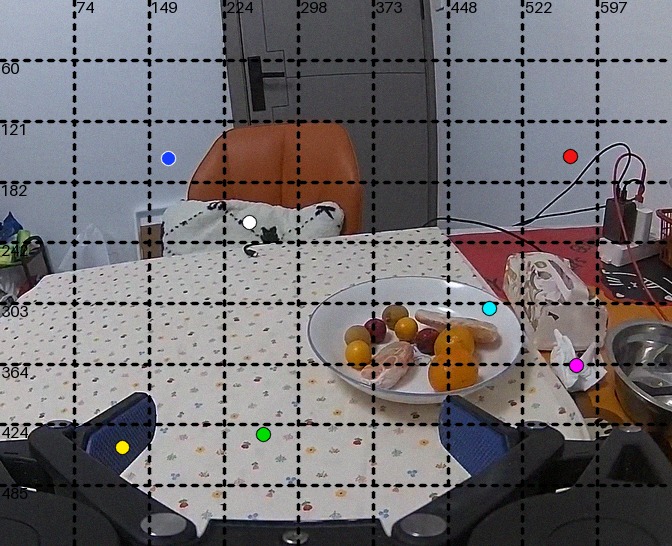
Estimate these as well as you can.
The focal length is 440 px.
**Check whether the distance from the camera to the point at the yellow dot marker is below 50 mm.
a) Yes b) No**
b

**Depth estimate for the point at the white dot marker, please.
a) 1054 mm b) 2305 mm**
a

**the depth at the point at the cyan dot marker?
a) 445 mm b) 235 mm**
a

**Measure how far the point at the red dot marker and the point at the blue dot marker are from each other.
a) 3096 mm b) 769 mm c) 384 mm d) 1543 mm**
d

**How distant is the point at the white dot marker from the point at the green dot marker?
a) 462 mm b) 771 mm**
b

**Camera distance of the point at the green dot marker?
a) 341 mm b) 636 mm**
a

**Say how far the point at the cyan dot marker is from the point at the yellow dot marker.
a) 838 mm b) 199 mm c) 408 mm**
c

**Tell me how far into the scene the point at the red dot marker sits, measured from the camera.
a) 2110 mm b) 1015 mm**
b

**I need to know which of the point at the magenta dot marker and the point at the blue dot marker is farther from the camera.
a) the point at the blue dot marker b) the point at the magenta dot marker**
a

